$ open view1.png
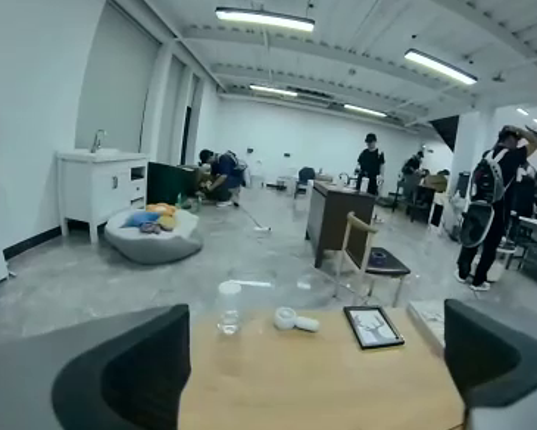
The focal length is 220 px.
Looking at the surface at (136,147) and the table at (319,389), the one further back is the surface at (136,147).
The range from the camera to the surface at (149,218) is 185 centimeters.
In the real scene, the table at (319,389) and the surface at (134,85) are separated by 390 centimeters, point to point.
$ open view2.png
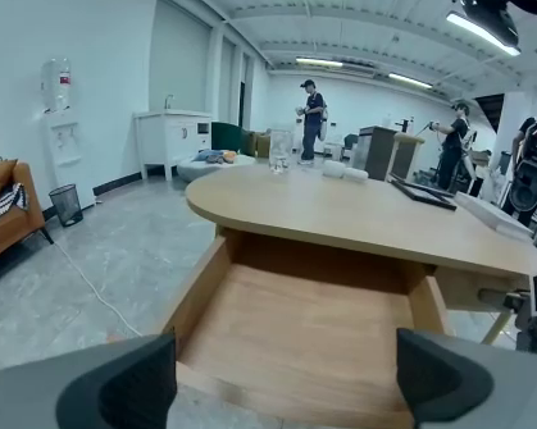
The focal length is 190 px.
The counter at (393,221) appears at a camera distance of 30 centimeters.
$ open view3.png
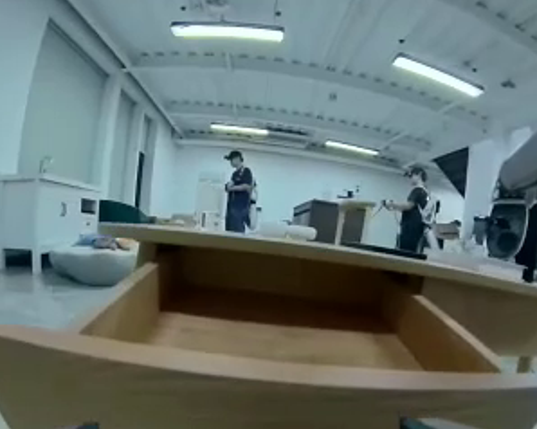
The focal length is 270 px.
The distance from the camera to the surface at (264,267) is 41 centimeters.
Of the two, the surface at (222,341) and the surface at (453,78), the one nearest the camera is the surface at (222,341).
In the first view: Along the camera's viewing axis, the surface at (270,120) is 473 centimeters out.
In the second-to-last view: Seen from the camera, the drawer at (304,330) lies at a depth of 23 centimeters.
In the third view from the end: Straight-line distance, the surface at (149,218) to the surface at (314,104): 416 centimeters.
